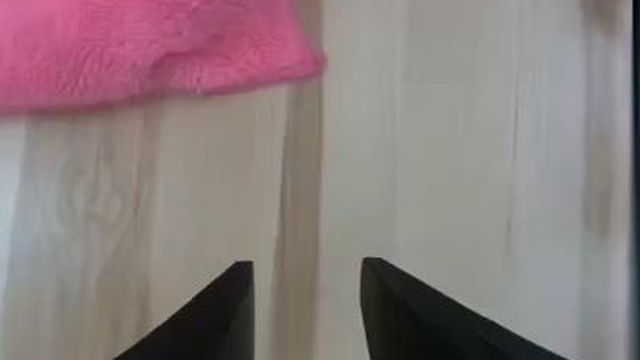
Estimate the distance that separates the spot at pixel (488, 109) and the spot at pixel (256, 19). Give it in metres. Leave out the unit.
0.097
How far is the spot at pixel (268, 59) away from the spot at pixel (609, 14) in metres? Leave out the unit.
0.146
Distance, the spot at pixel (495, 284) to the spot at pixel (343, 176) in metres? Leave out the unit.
0.071
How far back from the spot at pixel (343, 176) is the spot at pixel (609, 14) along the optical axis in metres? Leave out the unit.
0.037
